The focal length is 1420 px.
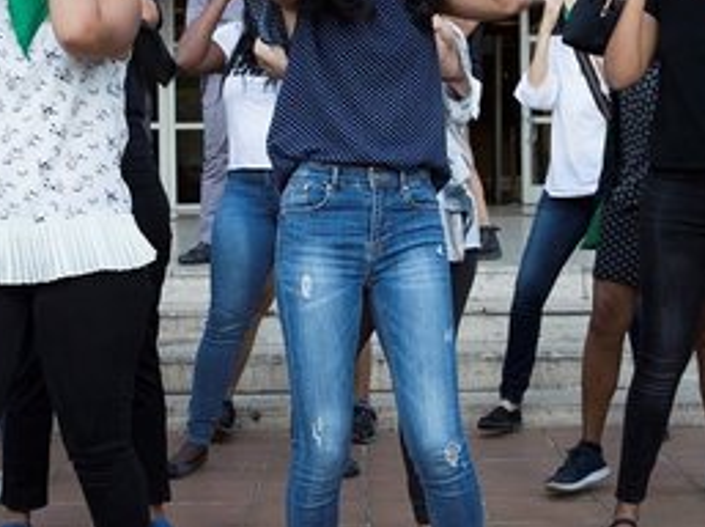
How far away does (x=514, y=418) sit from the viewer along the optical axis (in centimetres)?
665

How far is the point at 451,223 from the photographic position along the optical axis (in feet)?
14.8

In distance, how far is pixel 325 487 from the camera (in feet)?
11.7

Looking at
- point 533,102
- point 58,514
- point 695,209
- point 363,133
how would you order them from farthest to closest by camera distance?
point 533,102, point 58,514, point 695,209, point 363,133

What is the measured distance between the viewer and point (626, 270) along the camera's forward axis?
5.11 metres

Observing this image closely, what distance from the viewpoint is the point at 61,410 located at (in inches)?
140

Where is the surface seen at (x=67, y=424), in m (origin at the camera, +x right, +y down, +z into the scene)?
(-0.72, 0.40, 3.57)

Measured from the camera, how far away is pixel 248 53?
15.9 ft

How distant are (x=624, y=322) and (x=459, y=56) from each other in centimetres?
114

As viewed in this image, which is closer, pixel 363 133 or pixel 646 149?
pixel 363 133

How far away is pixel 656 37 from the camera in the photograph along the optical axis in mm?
4410

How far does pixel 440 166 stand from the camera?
3560 mm

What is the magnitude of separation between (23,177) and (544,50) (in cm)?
372

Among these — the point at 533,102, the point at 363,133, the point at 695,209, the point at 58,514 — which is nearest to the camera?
the point at 363,133

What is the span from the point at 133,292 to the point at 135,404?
3.44 feet

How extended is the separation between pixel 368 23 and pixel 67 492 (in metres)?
2.80

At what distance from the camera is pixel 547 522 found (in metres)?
5.07

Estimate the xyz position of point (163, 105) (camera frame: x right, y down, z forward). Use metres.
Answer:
(-2.10, -1.75, 15.70)

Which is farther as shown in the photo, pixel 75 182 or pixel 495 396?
pixel 495 396

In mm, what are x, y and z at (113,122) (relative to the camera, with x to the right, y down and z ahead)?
(-614, -363, 3629)

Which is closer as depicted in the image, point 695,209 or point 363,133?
point 363,133

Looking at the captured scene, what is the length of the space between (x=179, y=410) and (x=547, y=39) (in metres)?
2.52

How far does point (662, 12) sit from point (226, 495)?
2495 mm
